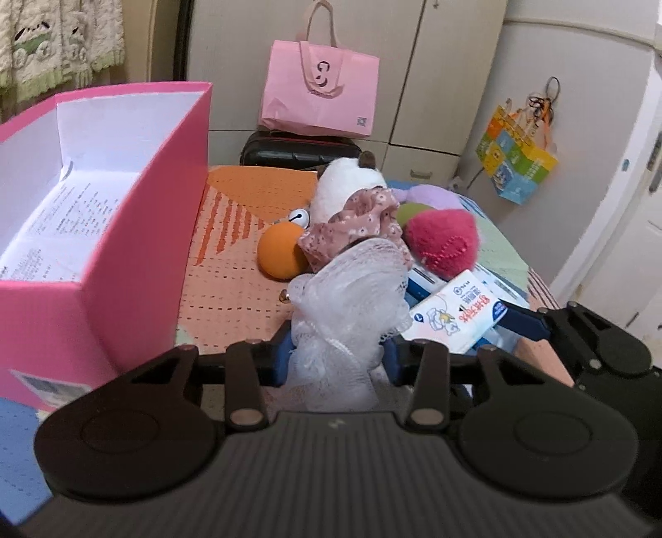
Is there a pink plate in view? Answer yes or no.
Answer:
No
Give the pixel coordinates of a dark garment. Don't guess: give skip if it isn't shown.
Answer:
skip
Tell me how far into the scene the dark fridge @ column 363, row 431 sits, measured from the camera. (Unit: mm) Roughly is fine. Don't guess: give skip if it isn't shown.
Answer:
skip
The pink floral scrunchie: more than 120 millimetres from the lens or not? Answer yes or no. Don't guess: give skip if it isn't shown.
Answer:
Yes
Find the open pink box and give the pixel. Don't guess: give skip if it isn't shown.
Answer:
column 137, row 232
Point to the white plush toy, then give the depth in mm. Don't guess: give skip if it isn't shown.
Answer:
column 346, row 184, 242 millimetres
